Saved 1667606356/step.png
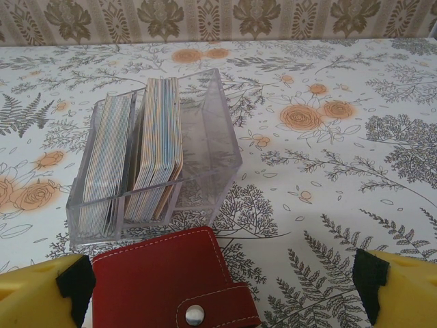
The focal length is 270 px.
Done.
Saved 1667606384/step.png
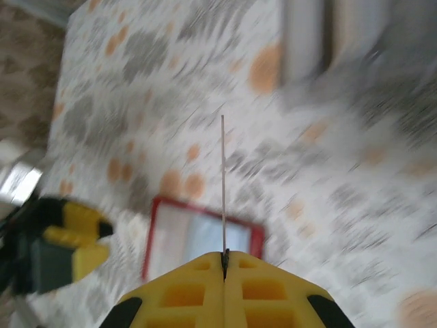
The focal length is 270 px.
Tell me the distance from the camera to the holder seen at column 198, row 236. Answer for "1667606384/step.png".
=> approx. 28.0 cm
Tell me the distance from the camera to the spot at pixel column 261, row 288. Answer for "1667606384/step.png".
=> approx. 7.1 cm
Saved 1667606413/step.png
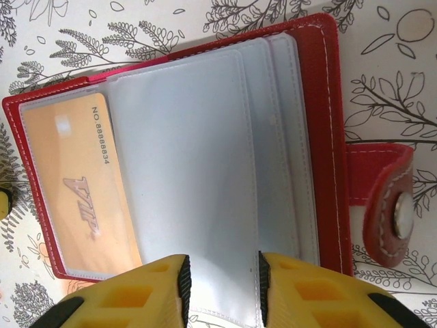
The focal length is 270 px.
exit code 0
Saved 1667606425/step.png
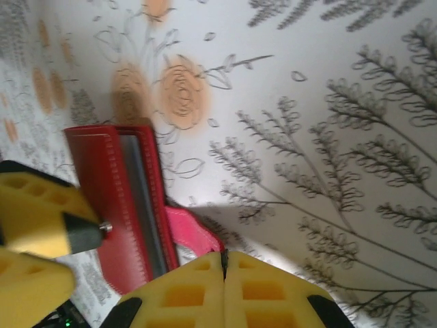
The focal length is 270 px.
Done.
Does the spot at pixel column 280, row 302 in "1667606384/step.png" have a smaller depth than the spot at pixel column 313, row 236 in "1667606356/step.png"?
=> yes
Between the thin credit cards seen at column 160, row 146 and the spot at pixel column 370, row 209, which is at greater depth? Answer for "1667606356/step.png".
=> the spot at pixel column 370, row 209
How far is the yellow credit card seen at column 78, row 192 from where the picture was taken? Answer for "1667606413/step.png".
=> approx. 13.1 cm
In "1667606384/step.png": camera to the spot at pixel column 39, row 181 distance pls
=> approx. 25.3 cm
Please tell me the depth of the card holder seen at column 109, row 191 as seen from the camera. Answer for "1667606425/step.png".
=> approx. 13.2 cm
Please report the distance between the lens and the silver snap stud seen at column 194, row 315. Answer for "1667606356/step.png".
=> approx. 13.1 cm
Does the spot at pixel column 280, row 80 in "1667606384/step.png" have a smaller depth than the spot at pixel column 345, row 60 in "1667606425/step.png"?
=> no
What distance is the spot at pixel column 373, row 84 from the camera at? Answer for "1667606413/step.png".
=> approx. 8.3 cm
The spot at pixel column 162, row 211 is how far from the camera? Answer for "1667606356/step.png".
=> approx. 16.7 cm
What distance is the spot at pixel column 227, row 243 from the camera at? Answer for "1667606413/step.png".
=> approx. 10.7 cm
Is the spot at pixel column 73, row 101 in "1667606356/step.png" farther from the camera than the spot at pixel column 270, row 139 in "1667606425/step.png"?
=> yes
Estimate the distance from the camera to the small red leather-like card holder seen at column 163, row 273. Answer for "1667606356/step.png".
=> approx. 15.0 cm
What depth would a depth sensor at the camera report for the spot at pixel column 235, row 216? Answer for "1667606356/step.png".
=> approx. 19.1 cm
